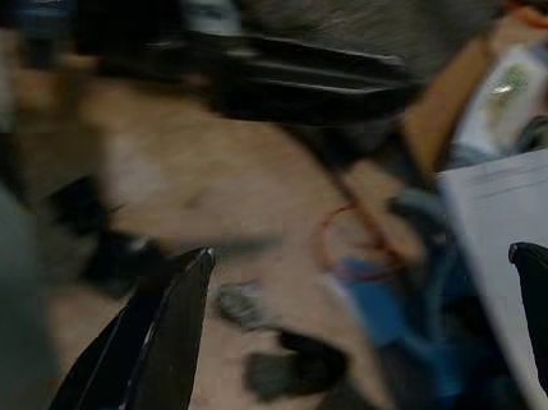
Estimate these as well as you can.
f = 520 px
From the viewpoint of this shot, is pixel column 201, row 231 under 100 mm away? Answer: No
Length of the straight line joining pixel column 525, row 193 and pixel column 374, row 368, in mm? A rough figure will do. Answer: About 84 mm
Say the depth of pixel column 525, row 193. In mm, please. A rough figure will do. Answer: About 166 mm
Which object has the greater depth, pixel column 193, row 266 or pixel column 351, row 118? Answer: Pixel column 351, row 118
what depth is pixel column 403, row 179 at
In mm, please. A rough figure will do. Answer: About 249 mm
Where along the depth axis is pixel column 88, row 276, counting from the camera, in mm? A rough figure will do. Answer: About 180 mm
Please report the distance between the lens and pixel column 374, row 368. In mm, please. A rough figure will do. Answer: About 193 mm
